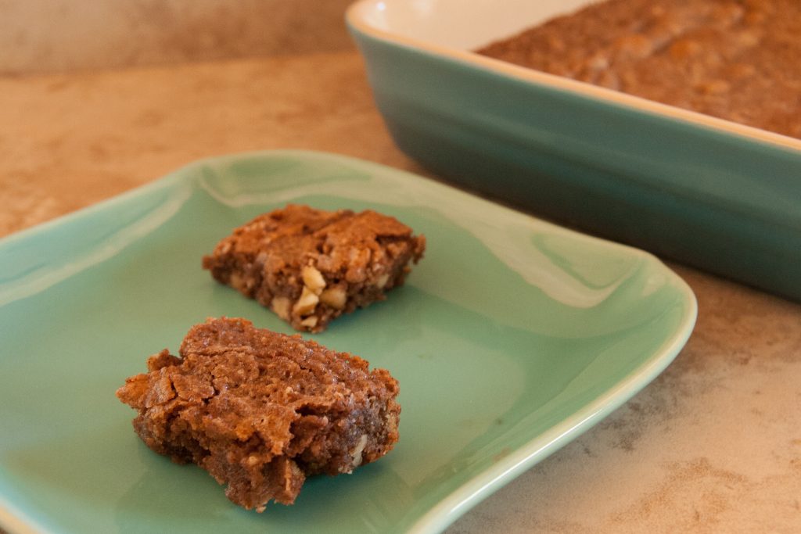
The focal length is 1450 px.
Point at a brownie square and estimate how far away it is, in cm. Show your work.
Position in the image: (264, 409)
Endpoints: (117, 392), (396, 424)
Size in the image = √((396 - 117)² + (424 - 392)²) = 281 px
Real size ≈ 6.2 cm
Depth = focal length · real size / size in the image = 1450 · 6.2 / 281 = 32.0 cm
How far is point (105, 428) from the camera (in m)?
0.34
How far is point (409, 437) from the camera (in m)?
0.34
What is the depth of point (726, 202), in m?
0.38
